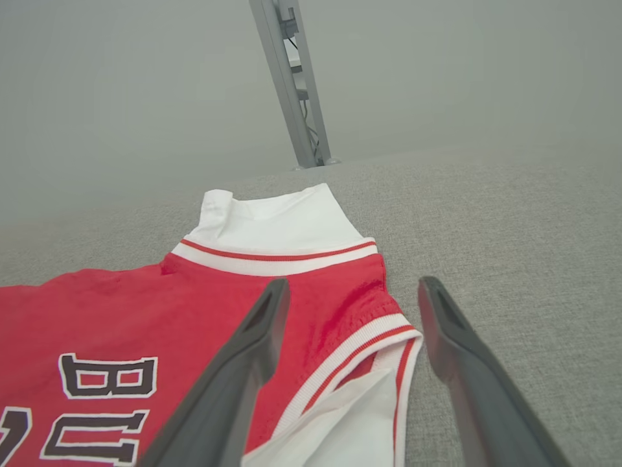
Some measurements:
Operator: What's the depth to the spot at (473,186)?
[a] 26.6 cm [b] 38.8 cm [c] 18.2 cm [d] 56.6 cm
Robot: [a] 26.6 cm
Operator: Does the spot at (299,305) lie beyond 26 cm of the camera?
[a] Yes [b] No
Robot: [b] No
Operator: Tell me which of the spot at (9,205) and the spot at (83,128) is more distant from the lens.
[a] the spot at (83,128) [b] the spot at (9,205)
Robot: [b] the spot at (9,205)
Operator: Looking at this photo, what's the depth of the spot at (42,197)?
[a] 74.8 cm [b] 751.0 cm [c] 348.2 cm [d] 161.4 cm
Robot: [a] 74.8 cm
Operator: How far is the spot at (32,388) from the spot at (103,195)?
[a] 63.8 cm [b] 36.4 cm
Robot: [a] 63.8 cm
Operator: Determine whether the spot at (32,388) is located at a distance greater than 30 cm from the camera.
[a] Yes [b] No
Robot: [b] No
